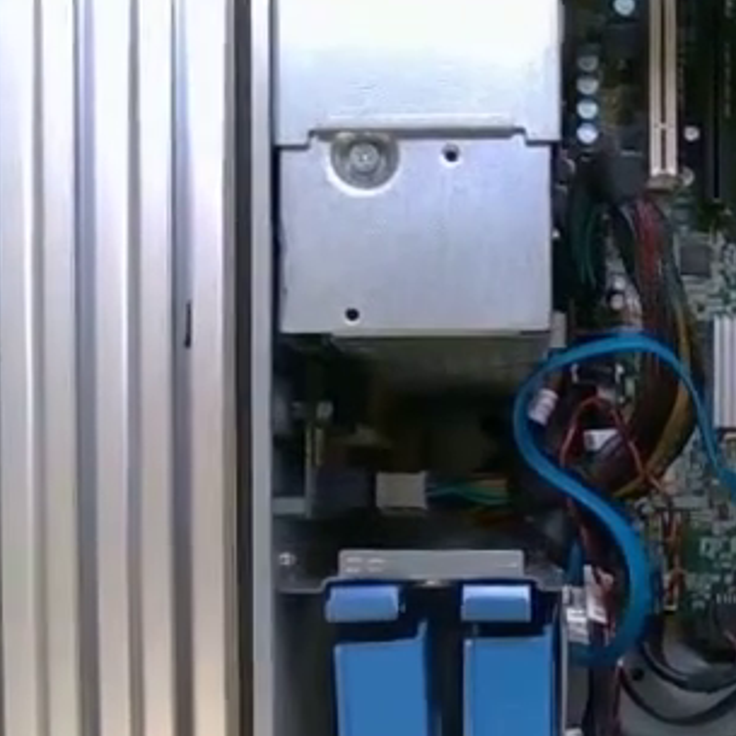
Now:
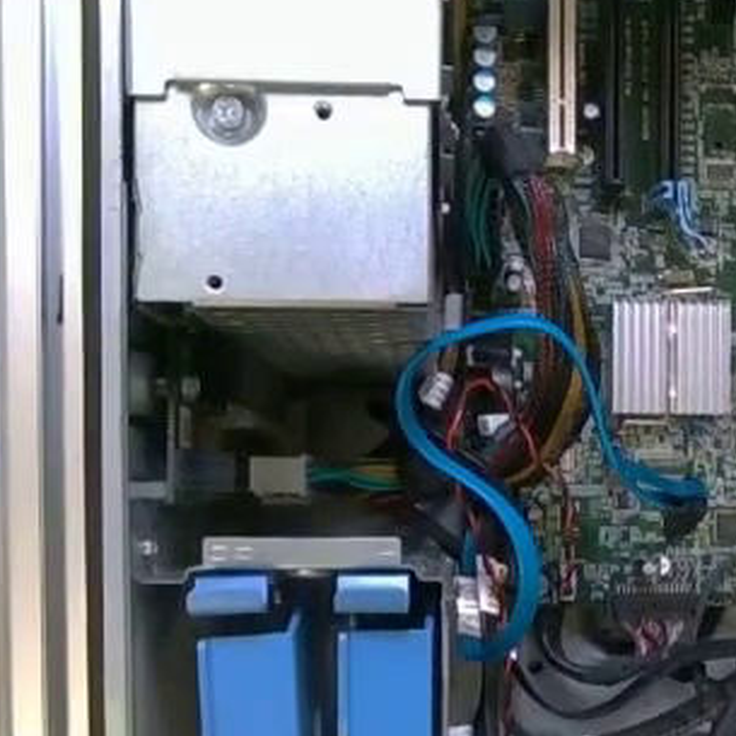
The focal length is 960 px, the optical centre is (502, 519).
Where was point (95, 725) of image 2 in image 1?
[244, 722]
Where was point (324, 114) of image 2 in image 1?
[452, 156]
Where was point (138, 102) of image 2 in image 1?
[284, 151]
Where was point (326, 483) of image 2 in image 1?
[443, 497]
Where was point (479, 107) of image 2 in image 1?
[581, 133]
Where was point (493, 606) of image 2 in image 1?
[601, 615]
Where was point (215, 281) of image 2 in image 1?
[353, 313]
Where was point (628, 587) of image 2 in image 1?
[729, 597]
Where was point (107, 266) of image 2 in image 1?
[257, 302]
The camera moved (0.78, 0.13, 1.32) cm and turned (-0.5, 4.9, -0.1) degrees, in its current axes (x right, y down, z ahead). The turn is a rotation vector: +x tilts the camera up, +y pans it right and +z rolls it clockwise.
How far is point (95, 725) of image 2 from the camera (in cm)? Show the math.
Same point in image 1: (244, 722)
Lens distortion: small
Corrected for the turn = (244, 722) rotated by (0.5, -4.9, 0.1) degrees = (154, 718)
Shift in x = 154 - 95 = 59 px
Pixels from centre = 154 - 502 = -348 px
Depth = (focal length · move right - pixels from centre · move ahead) / shift = (960 · 0.78 - (-348) · 1.32) / 59 = (748.8 - (-459.36)) / 59 = 1208.16 / 59 = 20.5 cm
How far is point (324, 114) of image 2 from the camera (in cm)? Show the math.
Same point in image 1: (452, 156)
Lens distortion: small
Corrected for the turn = (452, 156) rotated by (0.5, -4.9, 0.1) degrees = (369, 143)
Shift in x = 369 - 324 = 45 px
Pixels from centre = 369 - 502 = -133 px
Depth = (focal length · move right - pixels from centre · move ahead) / shift = (960 · 0.78 - (-133) · 1.32) / 45 = (748.8 - (-175.56)) / 45 = 924.36 / 45 = 20.5 cm
